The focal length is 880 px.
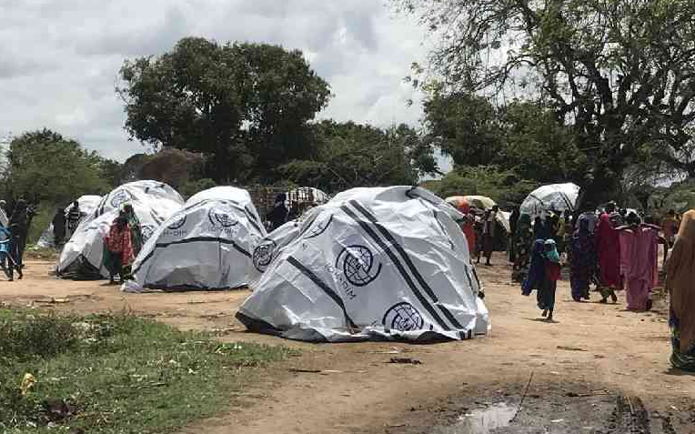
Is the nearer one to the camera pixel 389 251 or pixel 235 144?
pixel 389 251

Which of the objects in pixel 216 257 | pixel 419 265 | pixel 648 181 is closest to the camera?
pixel 419 265

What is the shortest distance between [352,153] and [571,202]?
11021 millimetres

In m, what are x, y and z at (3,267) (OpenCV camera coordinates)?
(-7.41, 1.10, 18.95)

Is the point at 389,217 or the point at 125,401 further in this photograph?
the point at 389,217

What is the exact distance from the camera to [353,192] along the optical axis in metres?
11.4

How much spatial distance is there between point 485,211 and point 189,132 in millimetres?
20477

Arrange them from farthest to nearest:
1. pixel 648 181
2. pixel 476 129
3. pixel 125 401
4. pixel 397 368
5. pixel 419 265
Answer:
1. pixel 476 129
2. pixel 648 181
3. pixel 419 265
4. pixel 397 368
5. pixel 125 401

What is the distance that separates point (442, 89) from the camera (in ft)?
77.8

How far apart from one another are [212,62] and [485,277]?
2466cm

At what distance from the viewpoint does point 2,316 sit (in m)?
11.3

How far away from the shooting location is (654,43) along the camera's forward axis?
61.6 ft

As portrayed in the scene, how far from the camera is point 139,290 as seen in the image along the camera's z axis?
16.2 metres

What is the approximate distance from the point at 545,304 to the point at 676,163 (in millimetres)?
10051

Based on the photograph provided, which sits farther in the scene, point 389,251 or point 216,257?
point 216,257

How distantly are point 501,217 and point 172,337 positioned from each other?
769 inches

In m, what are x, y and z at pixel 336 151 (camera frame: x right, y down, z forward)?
(-0.56, -3.20, 43.00)

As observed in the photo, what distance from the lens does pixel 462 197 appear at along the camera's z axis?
3069cm

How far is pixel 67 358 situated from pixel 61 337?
0.86 metres

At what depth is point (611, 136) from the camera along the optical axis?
21209mm

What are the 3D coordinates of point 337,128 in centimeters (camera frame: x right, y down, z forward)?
(-66, -556, 5553)

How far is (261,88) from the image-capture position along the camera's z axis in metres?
42.1

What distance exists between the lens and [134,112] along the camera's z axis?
4271cm
